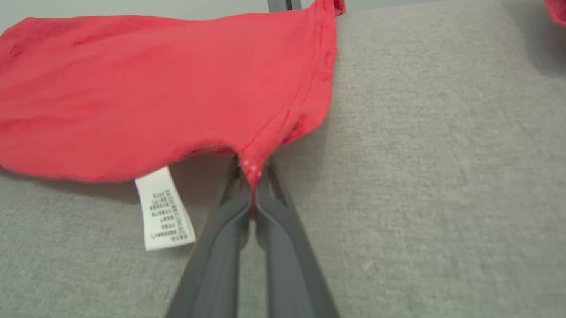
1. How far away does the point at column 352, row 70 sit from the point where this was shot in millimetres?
206
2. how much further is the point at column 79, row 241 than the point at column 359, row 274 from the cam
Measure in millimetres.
24
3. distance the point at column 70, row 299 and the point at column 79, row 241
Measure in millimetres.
28
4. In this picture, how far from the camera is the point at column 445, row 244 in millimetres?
120
